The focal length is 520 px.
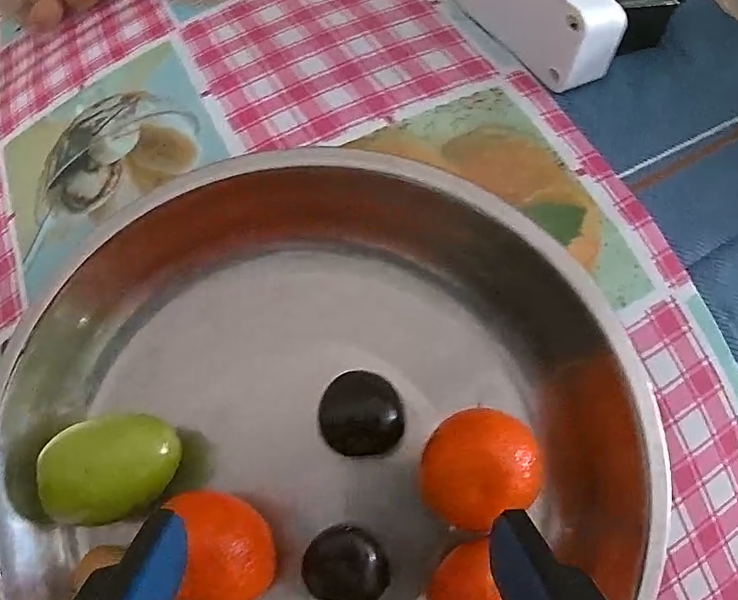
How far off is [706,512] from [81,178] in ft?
1.002

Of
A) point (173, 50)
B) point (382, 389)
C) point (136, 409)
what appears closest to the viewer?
point (382, 389)

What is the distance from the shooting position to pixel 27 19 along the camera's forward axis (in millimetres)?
267

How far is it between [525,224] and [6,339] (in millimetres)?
219

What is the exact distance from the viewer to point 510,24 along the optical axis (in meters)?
0.219

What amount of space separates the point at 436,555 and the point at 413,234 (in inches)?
4.27

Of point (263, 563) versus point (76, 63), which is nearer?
point (263, 563)

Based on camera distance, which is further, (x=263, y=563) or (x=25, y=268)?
(x=25, y=268)

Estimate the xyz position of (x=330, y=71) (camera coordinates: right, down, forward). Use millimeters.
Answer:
(-16, -109, 231)

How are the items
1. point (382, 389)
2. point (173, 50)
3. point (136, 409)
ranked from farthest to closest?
point (173, 50)
point (136, 409)
point (382, 389)

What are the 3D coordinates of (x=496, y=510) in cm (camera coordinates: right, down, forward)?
(3.6, 5.7, 13.4)

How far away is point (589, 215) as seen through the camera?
7.68 inches

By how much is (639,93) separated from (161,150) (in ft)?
0.754

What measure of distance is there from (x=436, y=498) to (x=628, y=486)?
0.194ft

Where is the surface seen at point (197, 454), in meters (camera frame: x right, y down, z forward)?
(-0.061, 0.054, 0.172)

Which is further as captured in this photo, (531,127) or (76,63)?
(76,63)

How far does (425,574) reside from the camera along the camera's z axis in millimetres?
152

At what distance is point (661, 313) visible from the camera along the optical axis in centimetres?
17.8

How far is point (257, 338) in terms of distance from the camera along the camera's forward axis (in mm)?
185

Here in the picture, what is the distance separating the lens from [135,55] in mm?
247

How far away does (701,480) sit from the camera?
0.155 m

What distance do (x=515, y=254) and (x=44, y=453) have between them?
0.555 feet

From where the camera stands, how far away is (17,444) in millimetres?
154
